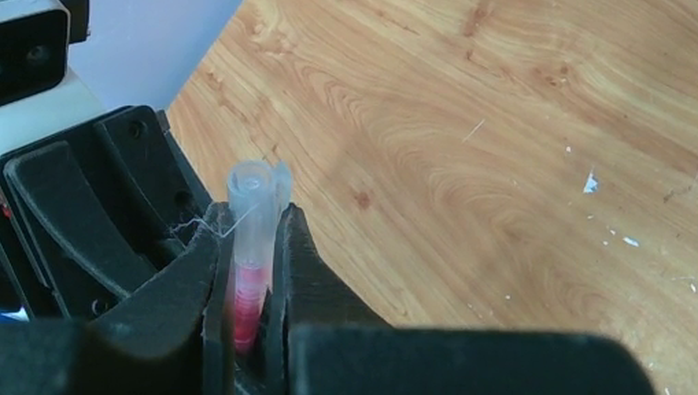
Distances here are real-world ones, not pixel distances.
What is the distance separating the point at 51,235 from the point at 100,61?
1.837 ft

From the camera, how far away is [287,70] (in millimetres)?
599

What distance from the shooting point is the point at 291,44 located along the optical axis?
60.8cm

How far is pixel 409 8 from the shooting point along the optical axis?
51.9 centimetres

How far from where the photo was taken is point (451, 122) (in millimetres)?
455

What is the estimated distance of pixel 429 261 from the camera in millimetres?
430

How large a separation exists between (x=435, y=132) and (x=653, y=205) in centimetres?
16.0

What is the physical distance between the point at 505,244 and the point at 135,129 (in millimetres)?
264

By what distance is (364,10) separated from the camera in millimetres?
554

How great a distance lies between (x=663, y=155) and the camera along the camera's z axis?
14.13 inches

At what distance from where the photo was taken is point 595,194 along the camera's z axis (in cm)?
37.5

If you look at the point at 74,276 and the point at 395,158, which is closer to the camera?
the point at 74,276

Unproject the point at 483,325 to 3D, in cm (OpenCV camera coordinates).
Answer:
(8.4, 8.0, 39.4)

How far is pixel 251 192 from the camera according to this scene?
5.15 inches

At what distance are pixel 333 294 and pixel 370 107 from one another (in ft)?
1.409

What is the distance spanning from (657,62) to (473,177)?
0.438 feet

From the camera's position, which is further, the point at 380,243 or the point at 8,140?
the point at 380,243

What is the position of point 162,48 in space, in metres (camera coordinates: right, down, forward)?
(-0.235, -0.187, 0.711)

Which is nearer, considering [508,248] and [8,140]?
[8,140]

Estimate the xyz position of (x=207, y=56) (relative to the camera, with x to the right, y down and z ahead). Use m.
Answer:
(-0.174, -0.173, 0.701)

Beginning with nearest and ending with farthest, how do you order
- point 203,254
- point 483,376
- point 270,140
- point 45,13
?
point 483,376, point 203,254, point 45,13, point 270,140

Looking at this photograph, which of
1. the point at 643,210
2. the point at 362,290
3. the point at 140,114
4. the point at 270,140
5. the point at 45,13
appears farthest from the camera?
the point at 270,140

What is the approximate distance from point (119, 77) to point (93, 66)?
3.6 cm
